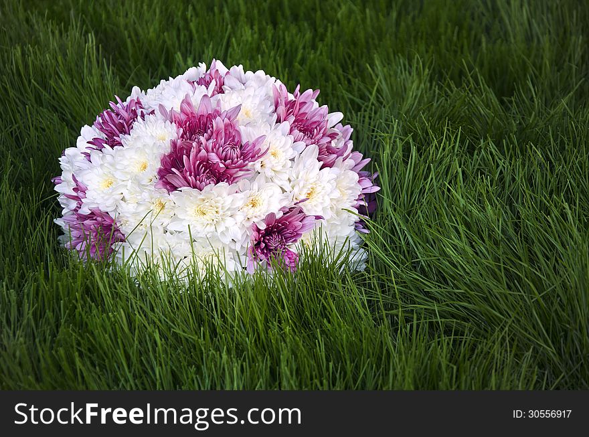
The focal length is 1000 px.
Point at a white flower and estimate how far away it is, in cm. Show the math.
Location: (209, 212)
Opposite edges: (175, 208), (242, 216)
Size in pixels = √((242 - 175)² + (216 - 208)²) = 67 px
Real size ≈ 5.8 cm
Depth = focal length × real size / size in pixels = 1000 × 5.8 / 67 = 86.6 cm
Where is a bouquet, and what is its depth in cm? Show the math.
Location: (214, 175)
Opposite edges: (53, 181), (375, 175)
Size in pixels = √((375 - 53)² + (181 - 175)²) = 322 px
Real size ≈ 28.4 cm
Depth = focal length × real size / size in pixels = 1000 × 28.4 / 322 = 88.2 cm
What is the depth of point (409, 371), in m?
0.78
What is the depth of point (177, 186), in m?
0.86
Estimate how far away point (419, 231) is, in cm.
92.1
